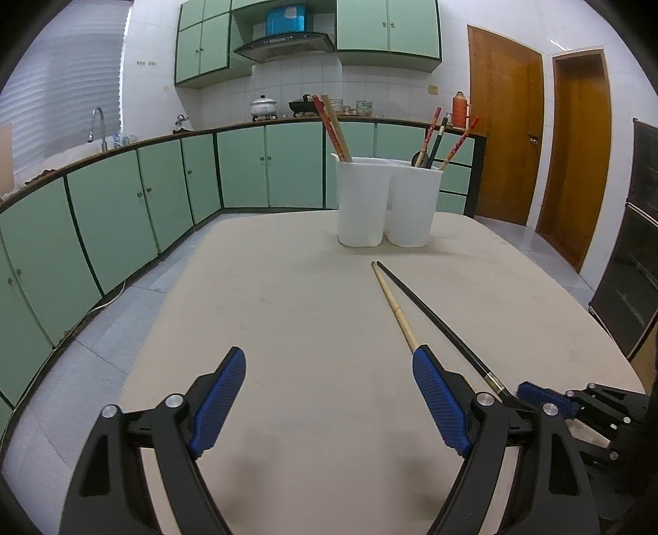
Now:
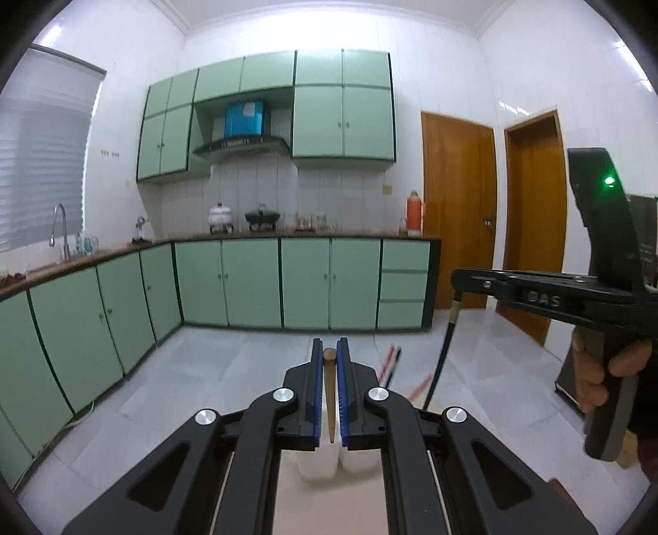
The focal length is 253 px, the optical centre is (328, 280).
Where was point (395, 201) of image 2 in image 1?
[441, 101]
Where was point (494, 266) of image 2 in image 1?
[538, 182]
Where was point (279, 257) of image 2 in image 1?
[323, 139]
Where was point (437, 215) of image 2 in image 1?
[483, 123]
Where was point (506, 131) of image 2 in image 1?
[554, 58]
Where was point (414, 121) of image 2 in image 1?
[460, 33]
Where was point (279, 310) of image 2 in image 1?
[321, 191]
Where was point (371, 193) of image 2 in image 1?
[417, 91]
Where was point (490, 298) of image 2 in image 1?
[531, 214]
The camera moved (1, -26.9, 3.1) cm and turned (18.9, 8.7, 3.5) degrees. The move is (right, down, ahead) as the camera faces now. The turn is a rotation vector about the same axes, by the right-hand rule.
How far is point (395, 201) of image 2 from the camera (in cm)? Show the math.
In image 1: (441, 101)
Lens distortion: too large to triangulate
Depth ~ 222.2 cm
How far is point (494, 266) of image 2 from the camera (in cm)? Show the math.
In image 1: (538, 182)
Lens distortion: too large to triangulate
Depth ~ 234.7 cm
